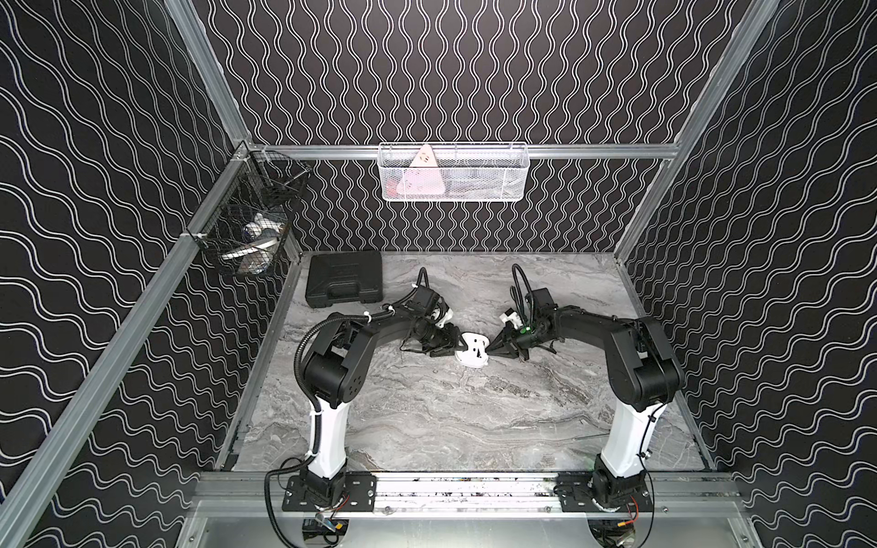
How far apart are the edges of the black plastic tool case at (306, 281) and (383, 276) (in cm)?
24.1
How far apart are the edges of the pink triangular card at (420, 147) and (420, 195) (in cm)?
12.2
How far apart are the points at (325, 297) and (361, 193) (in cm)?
34.8
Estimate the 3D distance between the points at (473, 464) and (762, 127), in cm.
96.2
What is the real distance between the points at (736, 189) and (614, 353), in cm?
56.3
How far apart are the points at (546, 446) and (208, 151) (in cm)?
108.1
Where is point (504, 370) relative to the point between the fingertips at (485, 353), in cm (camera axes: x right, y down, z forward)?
5.5, 5.1, 1.4
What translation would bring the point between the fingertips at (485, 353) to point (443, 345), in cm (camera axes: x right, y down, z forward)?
-11.6, -3.3, -6.5
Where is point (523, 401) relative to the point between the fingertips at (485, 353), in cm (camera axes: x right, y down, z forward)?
9.3, 12.0, -4.0
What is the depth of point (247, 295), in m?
0.971
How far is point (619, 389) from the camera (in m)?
0.552
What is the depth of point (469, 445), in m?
0.829
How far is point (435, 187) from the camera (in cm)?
89.8
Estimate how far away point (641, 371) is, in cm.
53.2
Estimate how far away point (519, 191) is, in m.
0.930
